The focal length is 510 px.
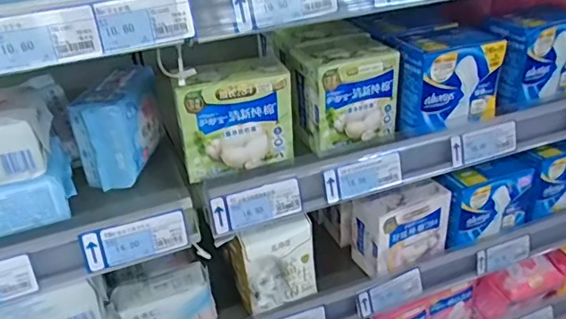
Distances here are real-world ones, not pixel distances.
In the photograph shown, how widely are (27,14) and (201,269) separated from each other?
336 millimetres

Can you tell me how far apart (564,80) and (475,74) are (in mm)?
159

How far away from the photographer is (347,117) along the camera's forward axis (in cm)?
55.4

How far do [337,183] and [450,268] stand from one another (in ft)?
0.866

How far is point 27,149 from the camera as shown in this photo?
421 millimetres

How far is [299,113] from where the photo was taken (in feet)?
1.921

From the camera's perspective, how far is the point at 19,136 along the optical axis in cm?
41.4

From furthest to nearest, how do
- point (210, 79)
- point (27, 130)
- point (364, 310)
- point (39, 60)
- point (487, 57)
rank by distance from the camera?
point (364, 310)
point (487, 57)
point (210, 79)
point (27, 130)
point (39, 60)

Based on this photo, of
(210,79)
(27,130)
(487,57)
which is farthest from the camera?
(487,57)

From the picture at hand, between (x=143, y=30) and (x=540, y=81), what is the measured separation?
1.574 ft

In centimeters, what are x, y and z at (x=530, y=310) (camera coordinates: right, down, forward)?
(42.5, 25.9, 87.0)

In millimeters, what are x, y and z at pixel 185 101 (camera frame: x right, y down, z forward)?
(-93, -55, 486)

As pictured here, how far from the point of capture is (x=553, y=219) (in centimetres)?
77.3

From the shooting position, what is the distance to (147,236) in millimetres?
480

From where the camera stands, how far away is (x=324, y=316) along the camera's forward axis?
0.643m

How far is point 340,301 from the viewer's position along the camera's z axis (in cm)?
65.0

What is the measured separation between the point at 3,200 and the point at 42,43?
15.8 centimetres

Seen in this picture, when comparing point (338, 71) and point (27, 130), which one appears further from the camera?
point (338, 71)

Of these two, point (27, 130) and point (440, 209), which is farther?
point (440, 209)

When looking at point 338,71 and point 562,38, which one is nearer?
point 338,71

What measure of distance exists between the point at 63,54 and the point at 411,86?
357 mm

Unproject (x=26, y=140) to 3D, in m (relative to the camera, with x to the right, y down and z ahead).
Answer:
(-0.212, -0.016, 0.418)

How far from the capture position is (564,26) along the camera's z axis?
1.960ft
